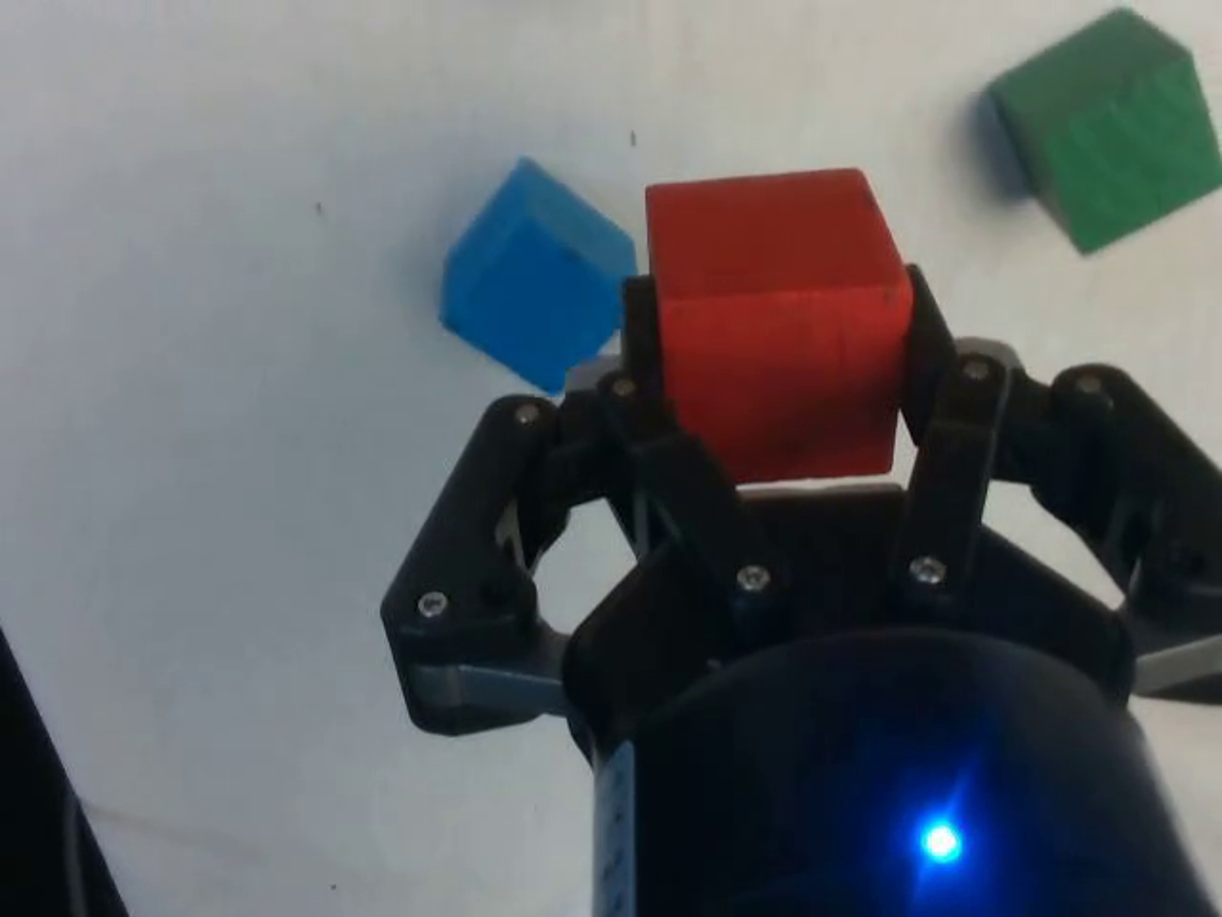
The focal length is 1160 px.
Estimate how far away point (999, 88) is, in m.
0.391
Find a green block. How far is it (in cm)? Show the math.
Position in the image: (1114, 128)
Edges: (1068, 39), (1161, 215)
Span in the image = √((1161 − 1068)² + (215 − 39)²) = 199 px
Actual span ≈ 6.6 cm
Depth = focal length × actual span / span in the image = 1160 × 6.6 / 199 = 38.5 cm
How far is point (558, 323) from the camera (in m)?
0.391
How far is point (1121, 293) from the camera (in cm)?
44.8
